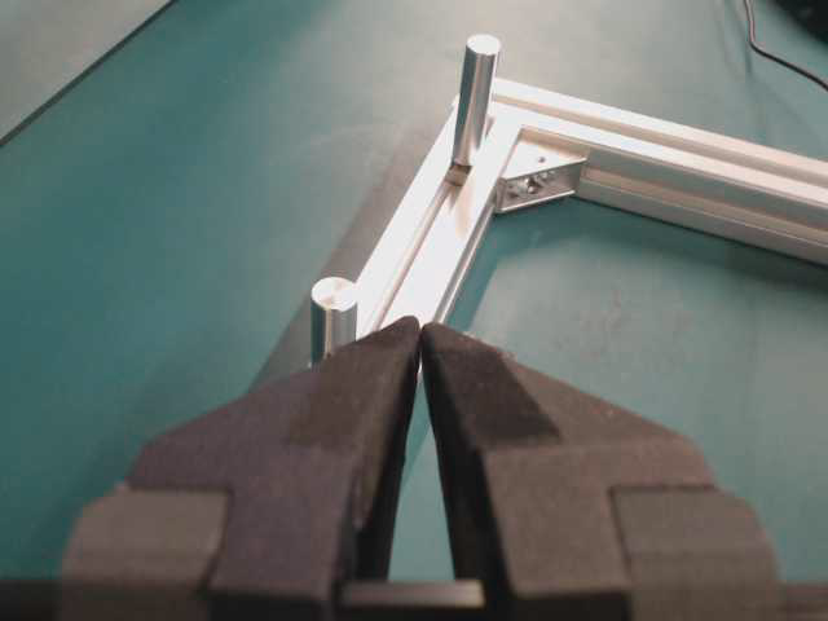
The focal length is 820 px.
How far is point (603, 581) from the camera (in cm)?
6.5
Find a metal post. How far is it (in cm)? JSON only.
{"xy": [481, 45], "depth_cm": 30.4}
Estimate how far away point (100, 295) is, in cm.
30.9
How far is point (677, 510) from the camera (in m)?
0.071
